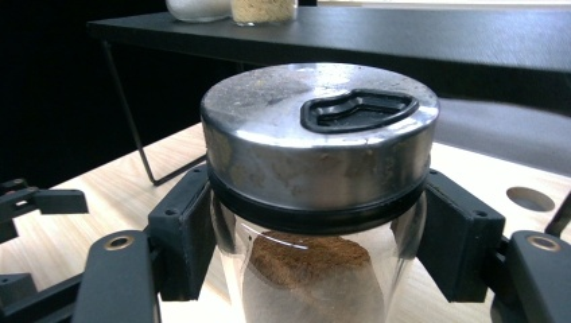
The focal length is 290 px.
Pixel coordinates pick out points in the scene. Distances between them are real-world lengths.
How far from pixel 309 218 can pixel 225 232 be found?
0.074ft

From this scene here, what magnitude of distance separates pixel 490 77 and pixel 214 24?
222mm

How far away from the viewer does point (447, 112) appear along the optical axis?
82.98 inches

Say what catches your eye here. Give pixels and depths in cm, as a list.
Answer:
- spice jar (317, 202): 4.6 cm

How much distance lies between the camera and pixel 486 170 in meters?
0.428

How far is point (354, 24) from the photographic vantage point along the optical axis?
22.6cm

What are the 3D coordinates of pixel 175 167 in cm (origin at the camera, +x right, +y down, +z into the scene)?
(-17.5, 1.0, 47.0)

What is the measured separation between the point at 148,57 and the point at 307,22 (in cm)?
105.0

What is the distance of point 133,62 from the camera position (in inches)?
42.43

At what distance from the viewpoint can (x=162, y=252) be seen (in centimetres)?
6.3

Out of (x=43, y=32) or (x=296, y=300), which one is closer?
(x=296, y=300)

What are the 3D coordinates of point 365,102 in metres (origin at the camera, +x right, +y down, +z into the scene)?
(0.014, -0.010, 0.052)

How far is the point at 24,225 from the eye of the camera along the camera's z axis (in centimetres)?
36.6

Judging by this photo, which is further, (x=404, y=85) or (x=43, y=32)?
(x=43, y=32)

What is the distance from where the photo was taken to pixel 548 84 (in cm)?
11.1

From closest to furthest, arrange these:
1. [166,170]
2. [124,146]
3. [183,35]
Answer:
[183,35]
[166,170]
[124,146]

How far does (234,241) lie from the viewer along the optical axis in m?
0.061

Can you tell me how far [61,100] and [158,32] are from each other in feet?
3.740
